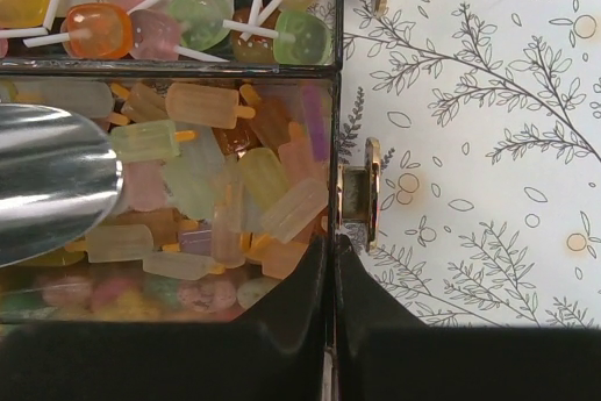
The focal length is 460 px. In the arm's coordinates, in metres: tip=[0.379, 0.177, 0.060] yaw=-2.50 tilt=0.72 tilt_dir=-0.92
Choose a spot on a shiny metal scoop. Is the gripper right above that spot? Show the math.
Shiny metal scoop: pixel (41, 166)
Going straight down, the gripper lands at: (332, 230)
Offset right in the image ≈ -0.104 m
Offset up in the image ≈ 0.024 m
Image right, in the arm's axes = (cos(yaw), sin(yaw)) = (cos(-2.50), sin(-2.50)) = (-0.801, -0.598)
Image up, in the arm's axes = (-sin(yaw), cos(yaw)) = (0.598, -0.801)
Move = offset right × image right + offset up × image up = -0.104 × (-0.801, -0.598) + 0.024 × (0.598, -0.801) = (0.098, 0.043) m
Goal = tip + move = (0.379, 0.177) + (0.098, 0.043) = (0.477, 0.220) m
Length of the move = √(0.098² + 0.043²) = 0.107 m
Lined up (within 0.02 m)? 0.107 ≥ 0.02, so no
